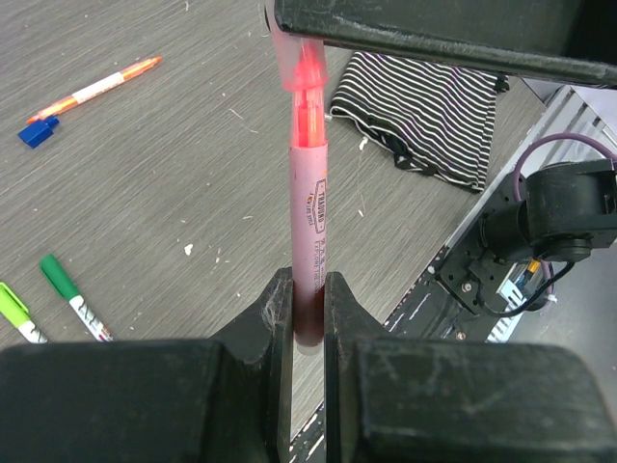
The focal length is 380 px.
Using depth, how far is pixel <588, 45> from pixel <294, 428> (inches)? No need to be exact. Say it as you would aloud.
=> Fourteen inches.
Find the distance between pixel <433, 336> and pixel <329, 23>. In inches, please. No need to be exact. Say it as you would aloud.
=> Fifteen inches.
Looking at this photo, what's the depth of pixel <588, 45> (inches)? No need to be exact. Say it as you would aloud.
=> Three inches.
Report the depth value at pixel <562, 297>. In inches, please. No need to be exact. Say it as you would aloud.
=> Nineteen inches.
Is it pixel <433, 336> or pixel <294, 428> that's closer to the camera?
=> Pixel <294, 428>.
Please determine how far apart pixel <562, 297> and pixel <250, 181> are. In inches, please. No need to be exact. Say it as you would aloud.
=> Sixteen inches.
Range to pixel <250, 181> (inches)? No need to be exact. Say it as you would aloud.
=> Fifteen inches.
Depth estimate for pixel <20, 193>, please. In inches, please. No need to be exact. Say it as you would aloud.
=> Thirteen inches.
